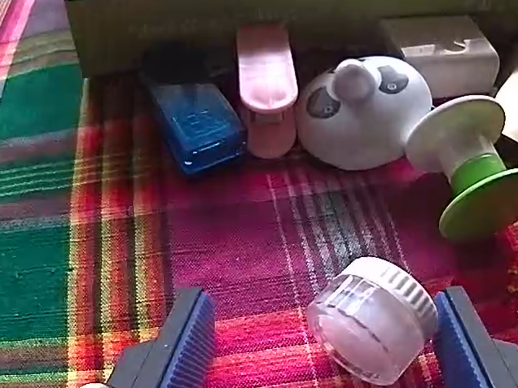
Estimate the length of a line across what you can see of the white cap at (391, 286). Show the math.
Real span ≈ 2.3 cm
Edges: (357, 258), (436, 322)
Apparent span = √((436 − 357)² + (322 − 258)²) = 102 px
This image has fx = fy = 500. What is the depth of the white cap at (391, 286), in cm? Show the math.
Depth = focal length × real span ÷ apparent span = 500 × 2.3 ÷ 102 = 11.3 cm
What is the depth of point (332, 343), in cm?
10.7
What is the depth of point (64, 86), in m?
0.173
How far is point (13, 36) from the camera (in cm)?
19.2
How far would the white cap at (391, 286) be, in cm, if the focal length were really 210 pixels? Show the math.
Depth = focal length × real span ÷ apparent span = 210 × 2.3 ÷ 102 = 4.7 cm
